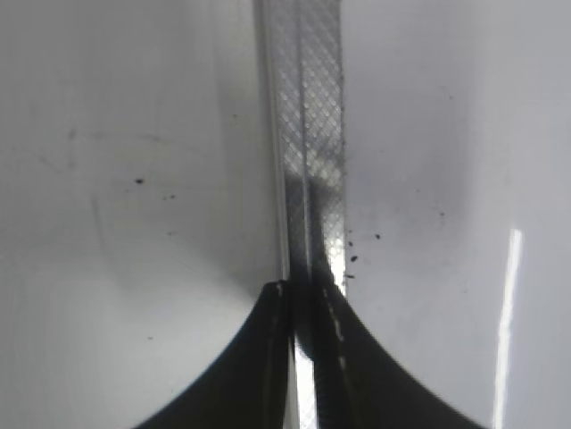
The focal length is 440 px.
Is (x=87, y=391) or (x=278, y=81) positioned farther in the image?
(x=87, y=391)

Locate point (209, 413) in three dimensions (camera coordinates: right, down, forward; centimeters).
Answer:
(-1.1, 3.1, 6.4)

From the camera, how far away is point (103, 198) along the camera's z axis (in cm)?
11.4

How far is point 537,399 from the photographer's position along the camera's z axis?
14.8 centimetres

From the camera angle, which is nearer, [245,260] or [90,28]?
[90,28]

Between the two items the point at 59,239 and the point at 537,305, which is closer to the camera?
the point at 59,239

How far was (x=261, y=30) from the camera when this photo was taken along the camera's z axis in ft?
0.345

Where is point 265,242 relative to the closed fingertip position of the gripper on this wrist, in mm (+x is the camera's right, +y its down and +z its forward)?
(-8, -23, 2)

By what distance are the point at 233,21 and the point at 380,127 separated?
0.147 feet

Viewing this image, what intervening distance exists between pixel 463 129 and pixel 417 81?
0.018 metres

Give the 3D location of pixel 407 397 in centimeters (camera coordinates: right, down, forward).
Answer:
(1.9, 3.1, 6.9)

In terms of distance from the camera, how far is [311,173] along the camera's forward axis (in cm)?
11.3

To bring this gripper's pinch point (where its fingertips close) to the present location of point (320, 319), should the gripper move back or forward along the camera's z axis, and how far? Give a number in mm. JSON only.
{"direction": "back", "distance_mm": 24}

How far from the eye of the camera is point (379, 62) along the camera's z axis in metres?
0.109

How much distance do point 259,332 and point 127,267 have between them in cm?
4.9

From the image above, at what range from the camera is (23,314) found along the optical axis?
0.394ft

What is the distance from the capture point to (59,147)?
0.356 ft

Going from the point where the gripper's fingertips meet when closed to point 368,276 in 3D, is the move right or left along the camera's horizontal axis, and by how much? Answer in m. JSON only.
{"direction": "right", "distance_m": 0.021}

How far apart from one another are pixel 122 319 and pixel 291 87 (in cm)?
7.9

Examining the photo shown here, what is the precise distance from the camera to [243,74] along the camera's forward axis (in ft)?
0.356

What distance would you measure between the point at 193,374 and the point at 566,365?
0.121 m

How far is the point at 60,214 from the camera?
0.113 metres

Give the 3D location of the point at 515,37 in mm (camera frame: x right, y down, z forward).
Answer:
(58, -41, 112)

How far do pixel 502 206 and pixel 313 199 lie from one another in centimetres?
5.5

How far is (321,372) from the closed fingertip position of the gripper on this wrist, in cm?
2.7
